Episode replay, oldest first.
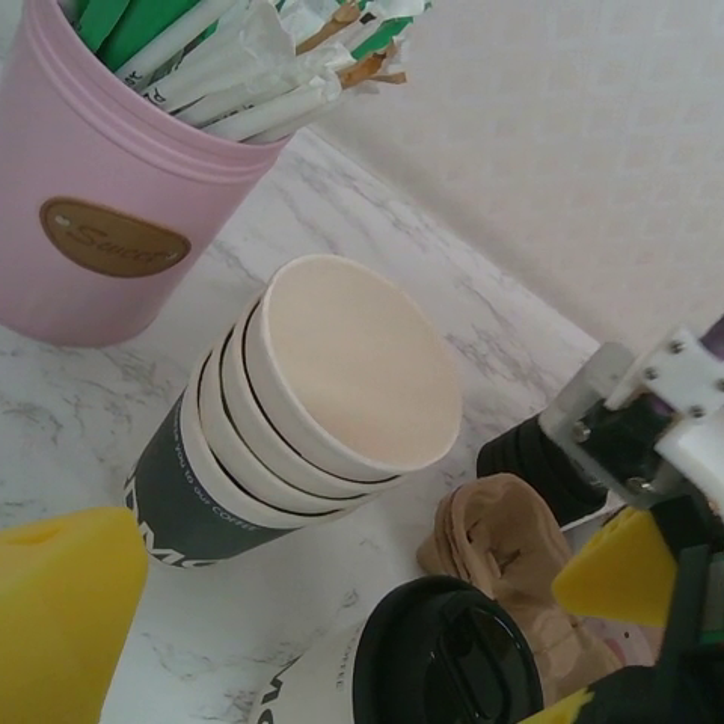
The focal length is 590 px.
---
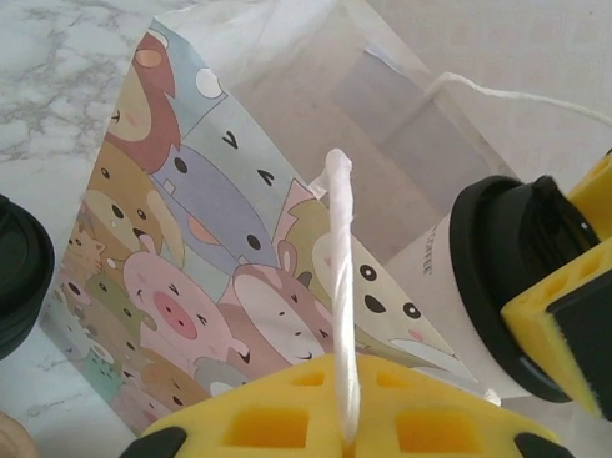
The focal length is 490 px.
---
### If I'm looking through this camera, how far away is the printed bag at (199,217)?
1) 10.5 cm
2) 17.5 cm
2) 17.5 cm

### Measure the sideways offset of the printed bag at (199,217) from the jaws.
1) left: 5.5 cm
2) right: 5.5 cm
1) left: 5.5 cm

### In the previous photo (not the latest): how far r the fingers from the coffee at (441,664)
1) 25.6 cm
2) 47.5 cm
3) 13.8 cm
3) 13.8 cm

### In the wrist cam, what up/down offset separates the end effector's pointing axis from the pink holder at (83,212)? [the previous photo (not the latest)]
Up: 0.9 cm.

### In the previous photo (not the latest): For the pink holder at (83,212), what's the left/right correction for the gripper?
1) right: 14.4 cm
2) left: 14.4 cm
2) left: 14.4 cm

